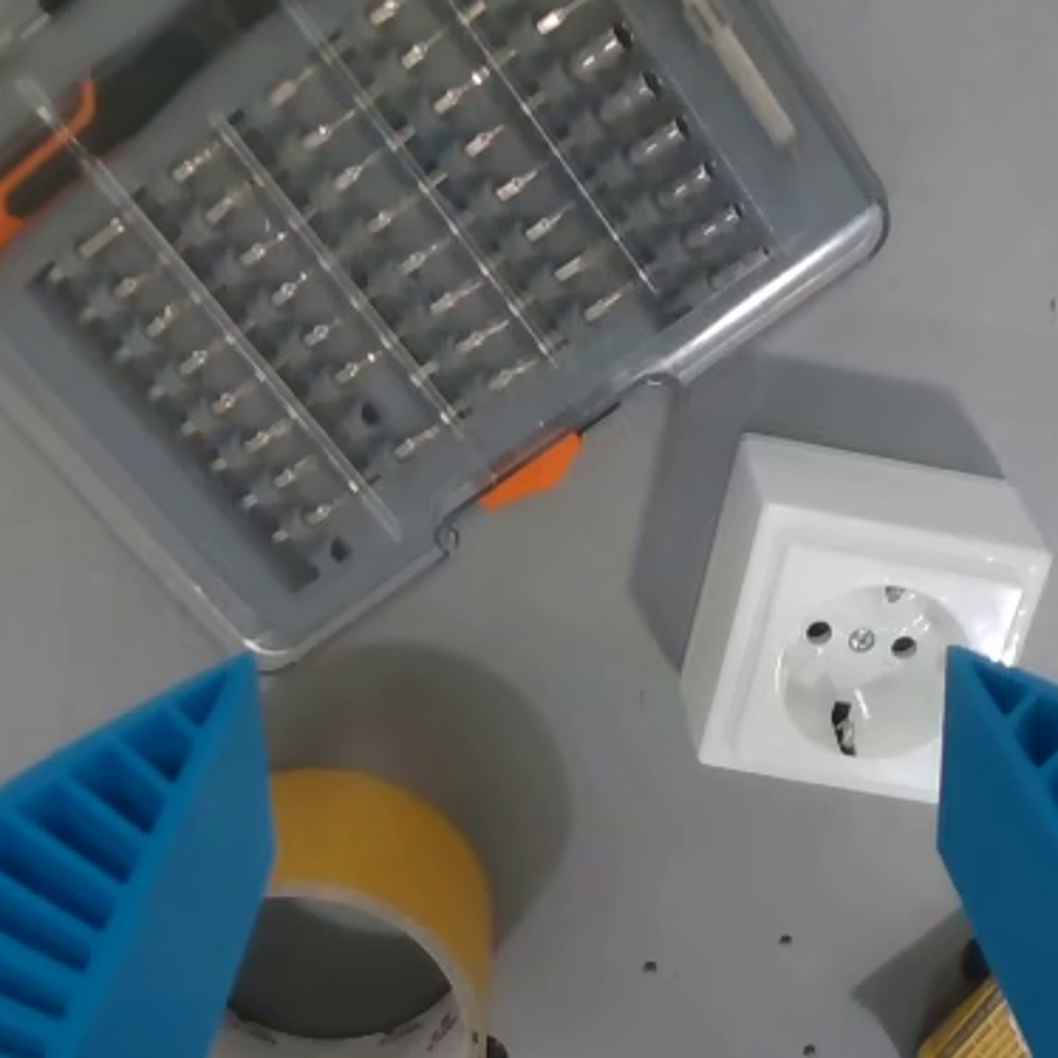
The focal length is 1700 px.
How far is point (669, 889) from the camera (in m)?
0.437
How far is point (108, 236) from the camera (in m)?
0.347
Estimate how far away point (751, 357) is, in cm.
37.6
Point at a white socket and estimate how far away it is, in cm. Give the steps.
Location: (855, 567)
Opposite edges: (833, 783), (897, 462)
Size in pixels = sqrt((897 - 833)^2 + (783 - 462)^2) = 327 px
Real size ≈ 7.3 cm
Distance = focal length * real size / size in pixels = 1700 * 7.3 / 327 = 38.0 cm
